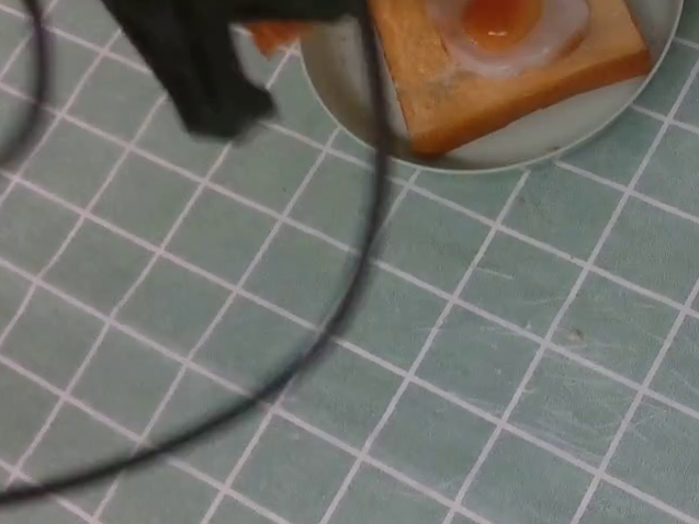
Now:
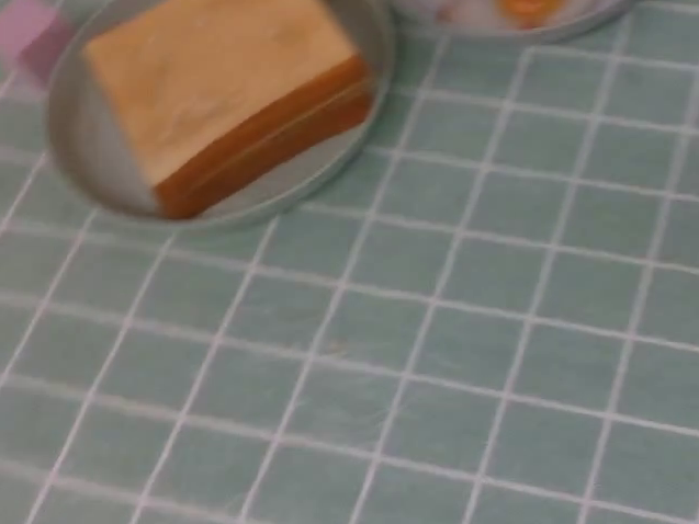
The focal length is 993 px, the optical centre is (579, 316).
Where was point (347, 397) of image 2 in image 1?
[577, 397]
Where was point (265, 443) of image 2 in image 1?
[488, 426]
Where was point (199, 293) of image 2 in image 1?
[440, 241]
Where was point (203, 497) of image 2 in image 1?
[419, 470]
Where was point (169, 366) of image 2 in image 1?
[401, 317]
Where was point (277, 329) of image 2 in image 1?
[514, 302]
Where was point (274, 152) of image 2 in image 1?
[540, 98]
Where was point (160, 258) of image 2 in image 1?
[405, 191]
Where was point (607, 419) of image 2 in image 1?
out of view
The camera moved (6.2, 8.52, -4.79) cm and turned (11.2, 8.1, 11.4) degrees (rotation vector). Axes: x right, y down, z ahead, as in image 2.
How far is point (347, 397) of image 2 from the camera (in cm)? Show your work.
Same point in image 1: (577, 397)
Lens distortion: small
Without the rotation = (577, 397) rotated by (-11.2, -8.1, -11.4) degrees = (470, 612)
Disparity in y = 612 − 397 = 215 px
Pixels from centre = 612 − 316 = 296 px
Depth = (focal length × move down − pixels from centre × move ahead) / disparity = (993 × 8.52 − 296 × (-4.79)) / 215 = (8460.36 − (-1417.84)) / 215 = 9878.2 / 215 = 45.9 cm
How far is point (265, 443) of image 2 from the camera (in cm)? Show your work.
Same point in image 1: (488, 426)
Lens distortion: small
Without the rotation = (488, 426) rotated by (-11.2, -8.1, -11.4) degrees = (382, 665)
Disparity in y = 665 − 443 = 222 px
Pixels from centre = 665 − 316 = 349 px
Depth = (focal length × move down − pixels from centre × move ahead) / disparity = (993 × 8.52 − 349 × (-4.79)) / 222 = (8460.36 − (-1671.71)) / 222 = 10132.07 / 222 = 45.6 cm
